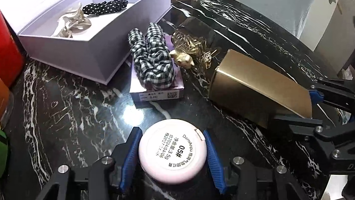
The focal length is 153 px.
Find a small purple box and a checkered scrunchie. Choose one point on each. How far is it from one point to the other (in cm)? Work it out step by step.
Small purple box: at (158, 94), depth ~ 14.0 cm
Checkered scrunchie: at (150, 54), depth ~ 13.2 cm
Gap in the image plane ~ 3.5 cm
Depth gap = 14.0 - 13.2 = 0.8 cm
Straight-line distance = sqrt(gap in the image plane**2 + depth gap**2) = sqrt(3.5**2 + 0.8**2) = 3.6 cm
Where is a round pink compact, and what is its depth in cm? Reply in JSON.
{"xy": [172, 154], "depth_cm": 9.6}
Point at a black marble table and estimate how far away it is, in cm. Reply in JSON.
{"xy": [72, 117], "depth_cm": 13.4}
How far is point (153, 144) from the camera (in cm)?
10.0
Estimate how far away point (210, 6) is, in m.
0.30
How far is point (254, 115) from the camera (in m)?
0.12
